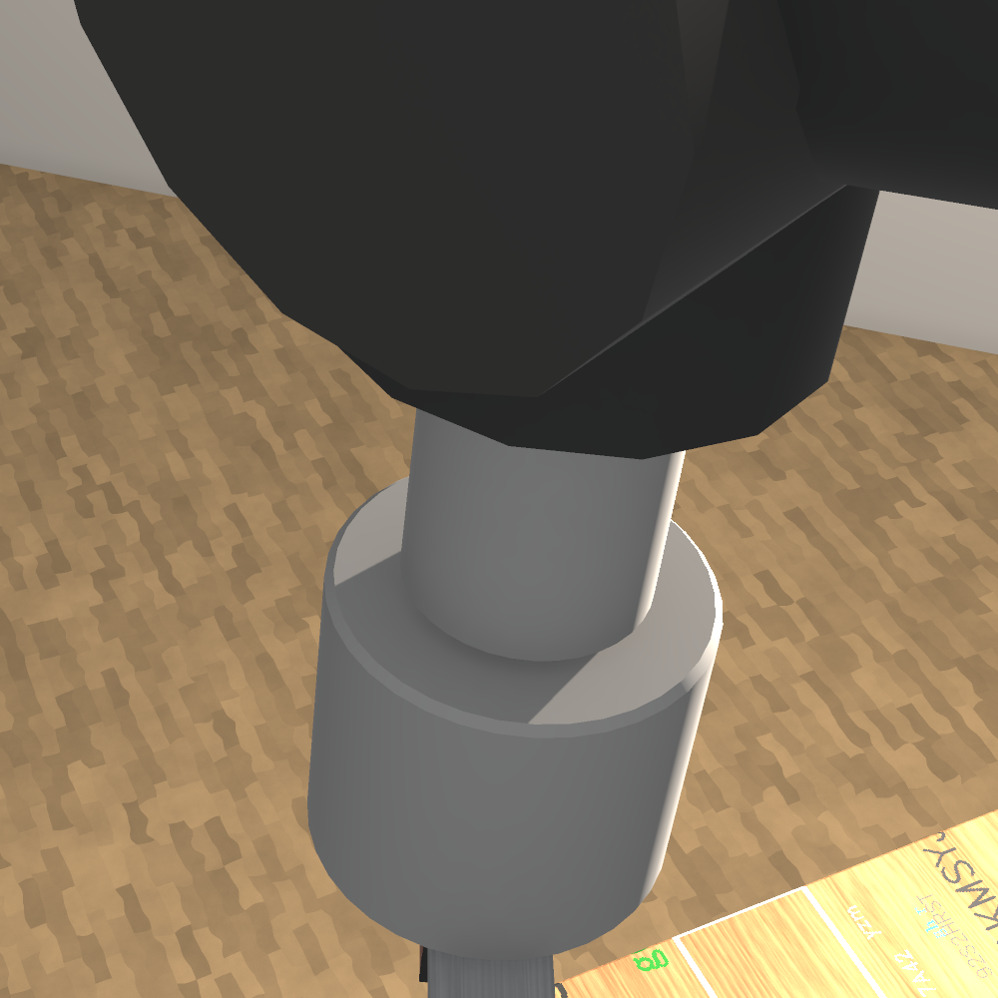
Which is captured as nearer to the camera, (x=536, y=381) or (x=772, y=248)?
(x=536, y=381)

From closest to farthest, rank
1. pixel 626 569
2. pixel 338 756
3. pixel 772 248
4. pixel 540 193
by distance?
pixel 540 193 → pixel 772 248 → pixel 626 569 → pixel 338 756

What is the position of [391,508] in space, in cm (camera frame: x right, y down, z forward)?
(-1.8, 0.2, 35.1)

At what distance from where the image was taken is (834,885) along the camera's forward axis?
0.921 m

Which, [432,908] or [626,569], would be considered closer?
[626,569]

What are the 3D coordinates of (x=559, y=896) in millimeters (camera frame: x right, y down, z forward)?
(10, 67, 344)

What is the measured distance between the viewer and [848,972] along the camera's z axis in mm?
885

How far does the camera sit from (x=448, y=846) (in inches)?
13.21

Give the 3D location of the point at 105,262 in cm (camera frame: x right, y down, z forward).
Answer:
(-53.2, -31.9, 275.4)

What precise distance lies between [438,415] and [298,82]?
0.054m

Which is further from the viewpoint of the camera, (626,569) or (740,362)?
(626,569)

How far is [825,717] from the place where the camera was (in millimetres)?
2120

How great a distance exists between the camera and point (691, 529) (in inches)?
92.19

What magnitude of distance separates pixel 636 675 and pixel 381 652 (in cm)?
4.1

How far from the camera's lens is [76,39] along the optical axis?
2.759 meters

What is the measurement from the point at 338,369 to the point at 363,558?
7.368 feet

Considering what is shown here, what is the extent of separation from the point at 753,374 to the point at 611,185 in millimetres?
68

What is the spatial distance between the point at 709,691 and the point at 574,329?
1949 millimetres

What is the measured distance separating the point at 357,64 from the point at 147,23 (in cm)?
3.9

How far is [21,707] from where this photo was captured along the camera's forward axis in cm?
213.6

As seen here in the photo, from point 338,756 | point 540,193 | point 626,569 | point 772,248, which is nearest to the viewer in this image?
point 540,193

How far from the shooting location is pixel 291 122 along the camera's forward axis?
0.793 feet

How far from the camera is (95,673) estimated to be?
2.173 meters
